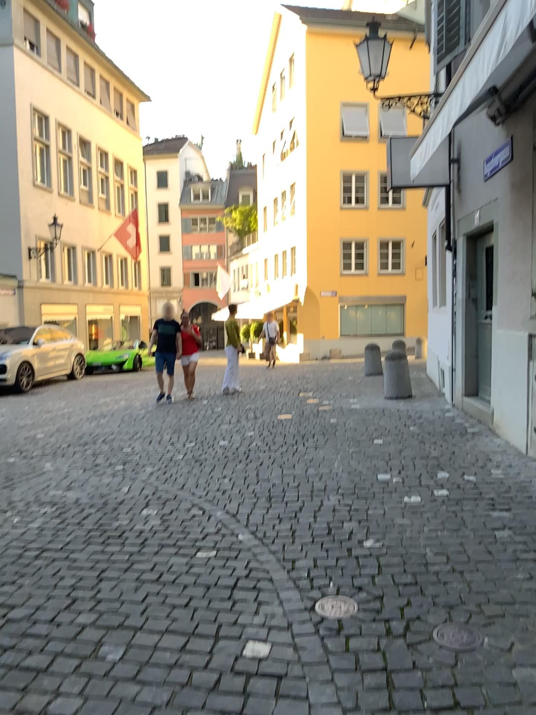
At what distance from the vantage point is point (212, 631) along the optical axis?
2365 mm

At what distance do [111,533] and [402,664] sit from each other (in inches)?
74.4

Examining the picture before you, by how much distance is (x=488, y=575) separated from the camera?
2744mm

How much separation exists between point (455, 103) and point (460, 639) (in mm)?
3057

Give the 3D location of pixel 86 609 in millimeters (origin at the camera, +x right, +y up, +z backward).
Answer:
(-767, -1102, -2531)

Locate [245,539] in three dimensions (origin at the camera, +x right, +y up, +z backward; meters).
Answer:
(-0.12, -1.06, -3.34)

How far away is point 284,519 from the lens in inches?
143

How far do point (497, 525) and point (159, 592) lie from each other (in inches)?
74.2

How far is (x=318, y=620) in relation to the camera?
8.04 feet

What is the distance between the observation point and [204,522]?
3.61 metres

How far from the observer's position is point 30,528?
3.52m

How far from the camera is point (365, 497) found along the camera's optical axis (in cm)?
396

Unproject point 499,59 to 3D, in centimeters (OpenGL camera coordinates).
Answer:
(105, 131, -268)

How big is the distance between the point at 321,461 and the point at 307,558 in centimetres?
191

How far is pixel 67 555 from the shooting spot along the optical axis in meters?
3.10

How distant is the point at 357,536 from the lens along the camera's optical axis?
10.8 feet
